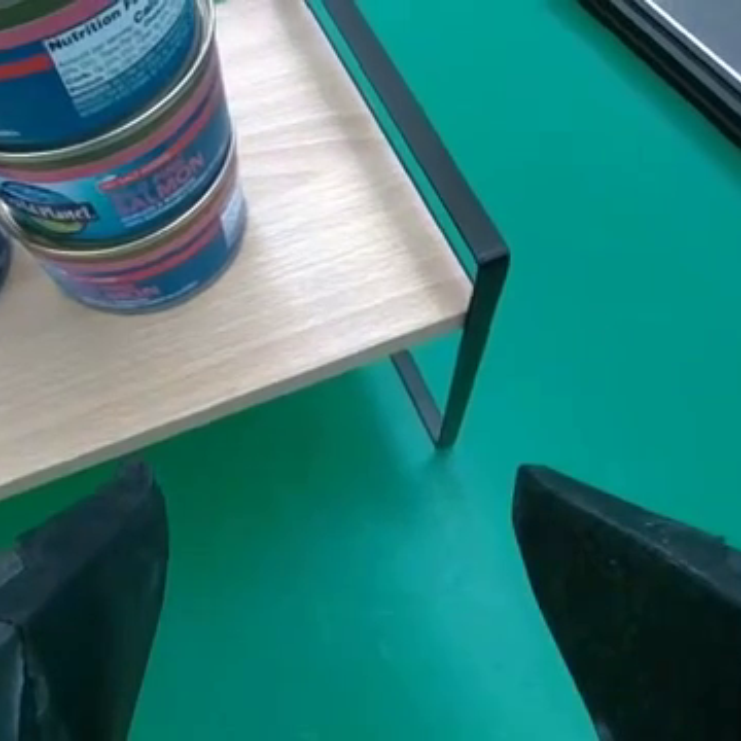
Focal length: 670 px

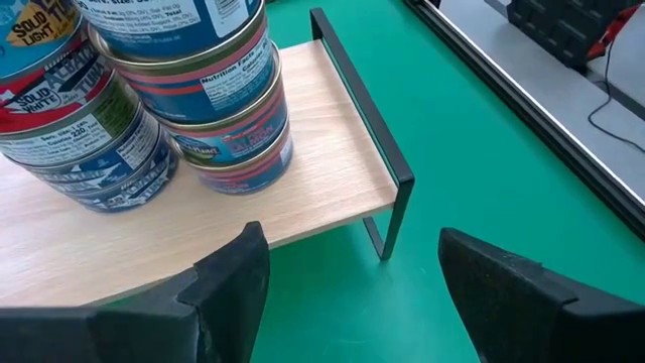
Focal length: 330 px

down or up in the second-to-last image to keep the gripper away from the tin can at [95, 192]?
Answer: Down.
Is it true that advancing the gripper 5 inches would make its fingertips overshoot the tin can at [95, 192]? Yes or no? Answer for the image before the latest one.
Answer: Yes.
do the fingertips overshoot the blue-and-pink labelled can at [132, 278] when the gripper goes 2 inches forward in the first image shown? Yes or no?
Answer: No.
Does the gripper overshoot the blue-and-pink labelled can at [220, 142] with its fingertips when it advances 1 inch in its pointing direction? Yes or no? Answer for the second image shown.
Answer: No.
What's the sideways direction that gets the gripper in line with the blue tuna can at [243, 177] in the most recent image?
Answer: Left.
